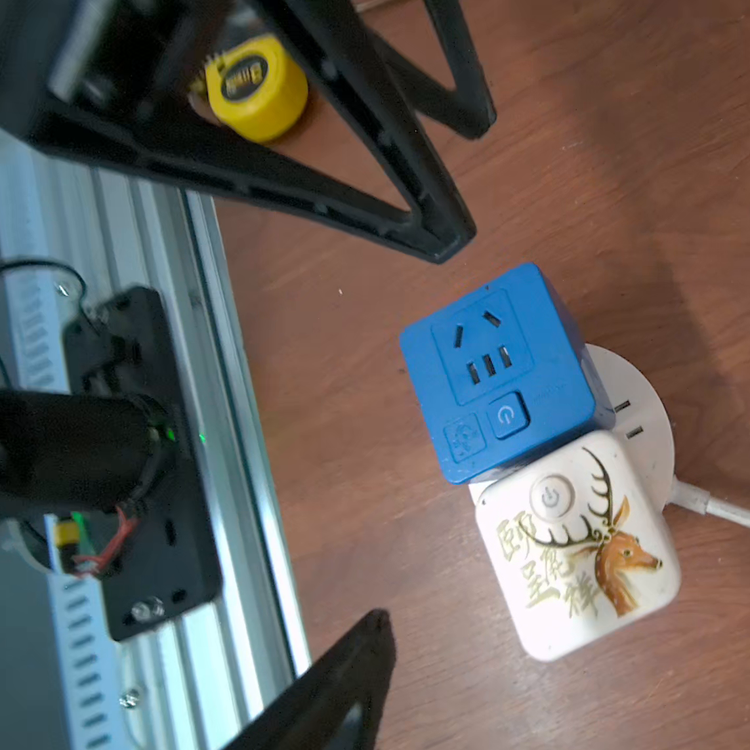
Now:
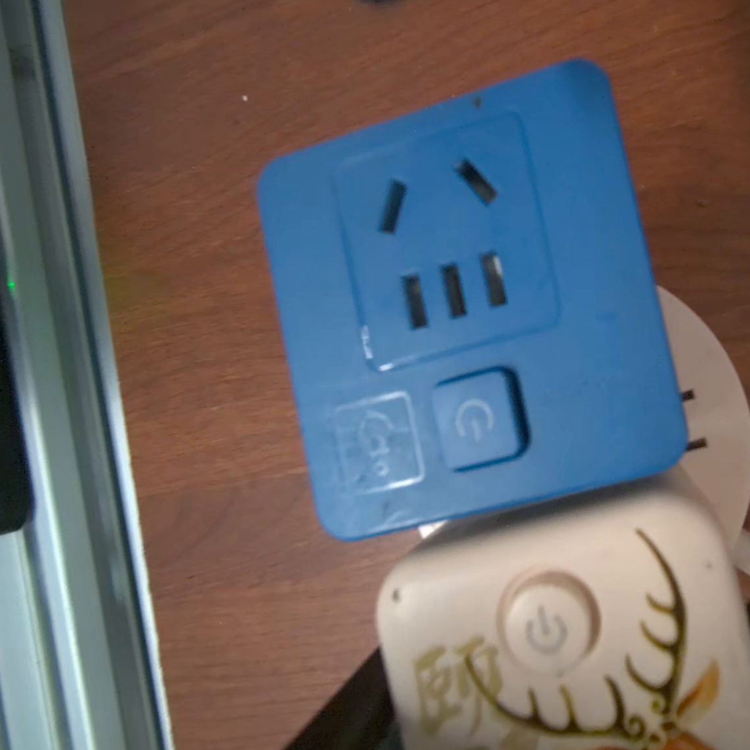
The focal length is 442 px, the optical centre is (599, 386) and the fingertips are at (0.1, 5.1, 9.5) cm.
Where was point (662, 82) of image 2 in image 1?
[586, 230]
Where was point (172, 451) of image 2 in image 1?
[313, 522]
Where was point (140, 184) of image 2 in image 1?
[279, 356]
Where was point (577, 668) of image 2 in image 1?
[567, 514]
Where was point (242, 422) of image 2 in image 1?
[357, 492]
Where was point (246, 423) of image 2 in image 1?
[359, 492]
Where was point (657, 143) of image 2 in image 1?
[590, 265]
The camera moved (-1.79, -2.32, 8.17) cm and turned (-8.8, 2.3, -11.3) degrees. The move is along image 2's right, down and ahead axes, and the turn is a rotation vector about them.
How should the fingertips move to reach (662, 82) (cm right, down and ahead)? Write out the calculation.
Same point in image 1: (586, 230)
Lens distortion: small
Corrected for the turn = (586, 230) rotated by (8.8, -2.3, 11.3) degrees = (607, 148)
Disparity in y = 148 - 82 = 66 px
Pixels from centre = 148 - 386 = -238 px
Depth = (focal length × move down - pixels from centre × move ahead) / disparity = (442 × (-2.32) - (-238) × 8.17) / 66 = (-1025.44 - (-1944.46)) / 66 = 919.02 / 66 = 13.9 cm
Right of the camera ≈ 2.0 cm
Down from the camera ≈ -8.9 cm
Offset = (right, down, depth) - fingertips = (2.0, -8.9, 13.9) - (0.1, 5.1, 9.5) = (1.9, -14.0, 4.4) cm
Would closing now pinch that exact spot? no
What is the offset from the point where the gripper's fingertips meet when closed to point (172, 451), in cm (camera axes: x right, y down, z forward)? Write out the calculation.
Same point in image 1: (313, 522)
Lens distortion: small
Corrected for the turn = (313, 522) rotated by (8.8, -2.3, 11.3) degrees = (280, 394)
Disparity in x = 280 - 172 = 108 px
Pixels from centre = 280 - 599 = -319 px
Depth = (focal length × move right - pixels from centre × move ahead) / disparity = (442 × (-1.79) - (-319) × 8.17) / 108 = (-791.18 - (-2606.23)) / 108 = 1815.05 / 108 = 16.8 cm
Right of the camera = (x - centre x) × depth / focal length = (172 - 599) × 16.8 / 442 = -16.2 cm
Down from the camera = (y - centre y) × depth / focal length = (451 - 386) × 16.8 / 442 = 2.5 cm
Offset = (right, down, depth) - fingertips = (-16.2, 2.5, 16.8) - (0.1, 5.1, 9.5) = (-16.3, -2.6, 7.3) cm
Would closing now pinch that exact spot? no
